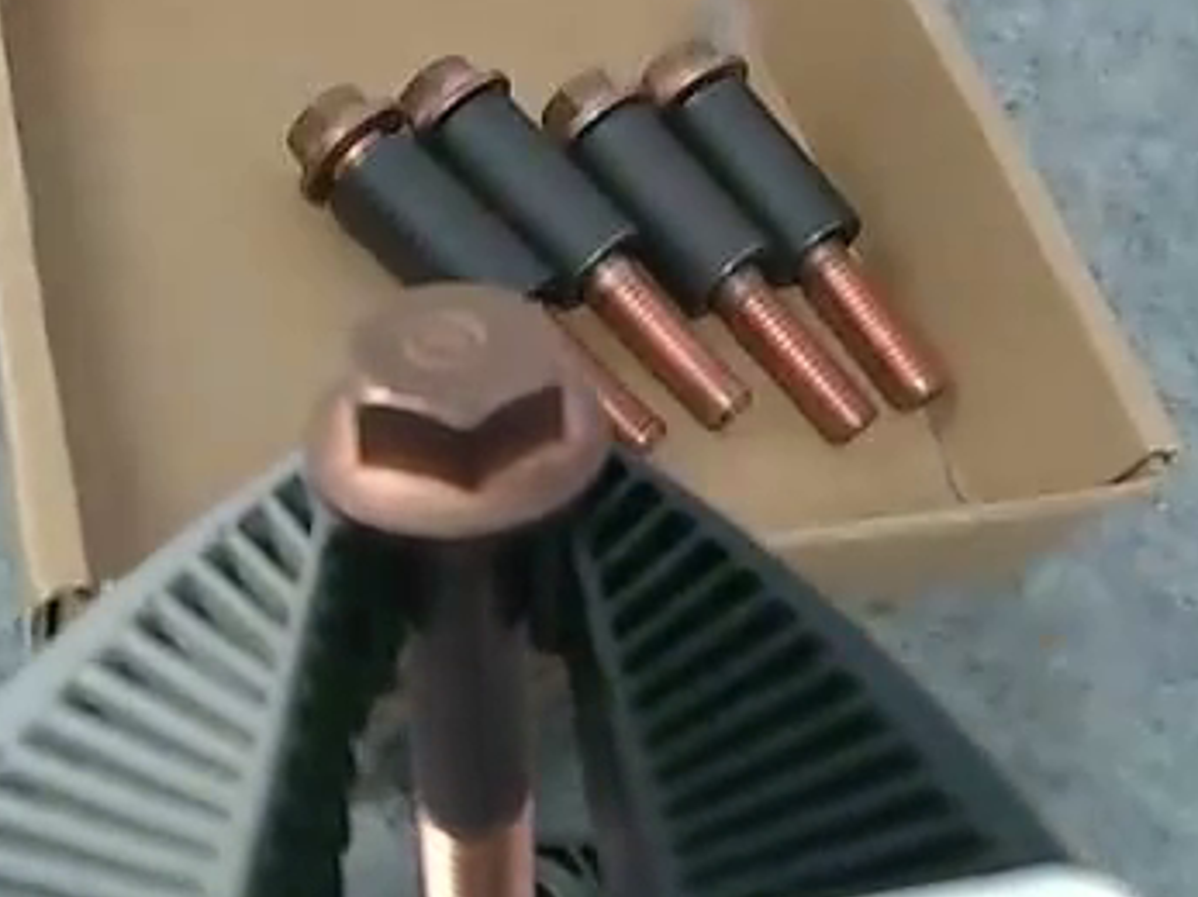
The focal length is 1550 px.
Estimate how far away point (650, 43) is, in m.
0.30
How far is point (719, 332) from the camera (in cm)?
26.5
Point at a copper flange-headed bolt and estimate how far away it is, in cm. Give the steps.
Position in the image: (709, 250)
Edges: (563, 84), (859, 430)
Size in pixels = √((859 − 563)² + (430 − 84)²) = 455 px
Real size ≈ 7.7 cm
Depth = focal length × real size ÷ size in pixels = 1550 × 7.7 ÷ 455 = 26.2 cm
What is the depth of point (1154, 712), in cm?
24.5
